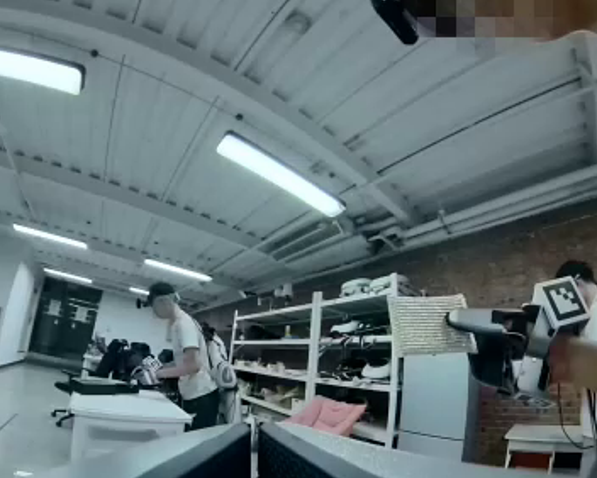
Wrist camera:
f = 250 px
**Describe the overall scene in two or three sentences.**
This is a wide-angle view of a large indoor workspace with a pale ribbed ceiling and long bright lights. A person in a cap and light T-shirt stands at a white table on the left, near shelves filled with assorted items. On the right, another person is partly visible near a device holding a light-coloured, textured piece of material.

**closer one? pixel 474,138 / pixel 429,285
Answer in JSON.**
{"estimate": "pixel 474,138"}

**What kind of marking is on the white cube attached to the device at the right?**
A black-and-white square fiducial marker

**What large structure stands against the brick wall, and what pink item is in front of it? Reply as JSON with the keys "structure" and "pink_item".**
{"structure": "white shelving unit", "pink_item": "pink chair or folded pink fabric"}

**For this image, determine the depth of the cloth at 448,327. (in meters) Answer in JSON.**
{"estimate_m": 0.34}

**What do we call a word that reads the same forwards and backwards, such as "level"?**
A palindrome

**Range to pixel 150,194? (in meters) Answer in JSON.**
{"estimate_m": 3.15}

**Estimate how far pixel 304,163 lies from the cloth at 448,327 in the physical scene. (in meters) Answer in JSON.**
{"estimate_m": 2.53}

